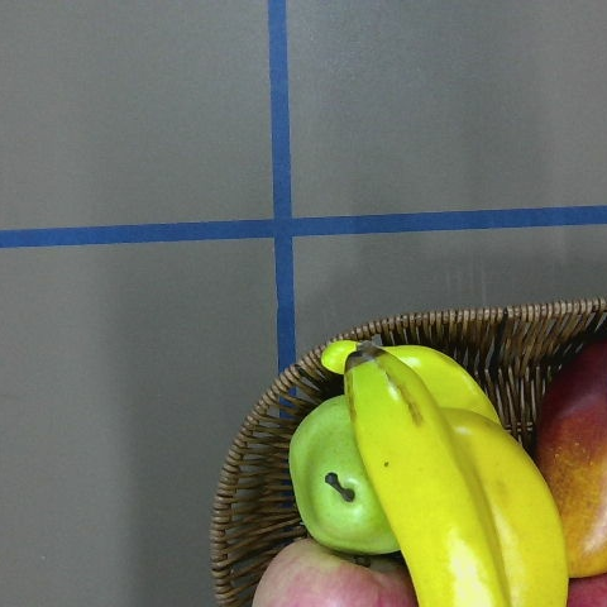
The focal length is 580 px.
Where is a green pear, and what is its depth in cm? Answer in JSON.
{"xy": [335, 498], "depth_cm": 23.2}
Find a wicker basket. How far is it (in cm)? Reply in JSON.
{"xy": [512, 348], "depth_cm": 29.9}
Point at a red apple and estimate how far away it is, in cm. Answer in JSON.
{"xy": [307, 574], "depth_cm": 25.6}
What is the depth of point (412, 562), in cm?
21.6
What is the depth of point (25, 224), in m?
0.33
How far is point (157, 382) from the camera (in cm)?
33.1
